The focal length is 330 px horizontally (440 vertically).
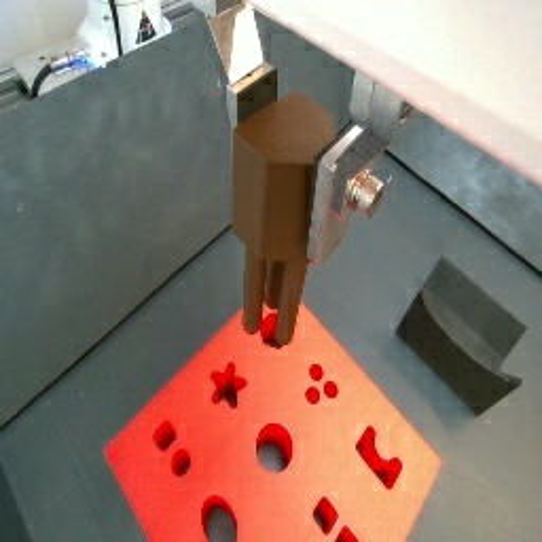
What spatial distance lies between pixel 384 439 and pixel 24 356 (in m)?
0.384

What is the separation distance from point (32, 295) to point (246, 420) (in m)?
0.254

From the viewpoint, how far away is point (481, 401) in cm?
37.9

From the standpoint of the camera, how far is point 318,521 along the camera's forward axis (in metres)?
0.317

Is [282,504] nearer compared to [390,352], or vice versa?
[282,504]

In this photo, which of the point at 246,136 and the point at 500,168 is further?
the point at 500,168

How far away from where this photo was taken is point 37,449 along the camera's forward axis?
34.4 cm

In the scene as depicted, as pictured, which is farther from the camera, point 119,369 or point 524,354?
point 524,354

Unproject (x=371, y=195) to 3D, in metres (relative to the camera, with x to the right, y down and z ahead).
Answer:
(0.036, -0.019, 0.111)

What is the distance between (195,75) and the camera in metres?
0.448

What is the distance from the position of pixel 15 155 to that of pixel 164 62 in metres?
0.190

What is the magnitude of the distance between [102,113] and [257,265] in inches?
12.59

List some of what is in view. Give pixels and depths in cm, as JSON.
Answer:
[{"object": "red block", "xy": [320, 435], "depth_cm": 32.2}]

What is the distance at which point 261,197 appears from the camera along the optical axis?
5.27 inches

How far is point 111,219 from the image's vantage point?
1.306 feet

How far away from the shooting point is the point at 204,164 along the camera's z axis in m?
0.463

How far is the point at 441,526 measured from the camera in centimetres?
33.7

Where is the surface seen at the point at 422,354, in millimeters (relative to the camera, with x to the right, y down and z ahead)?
(199, 77, 416)
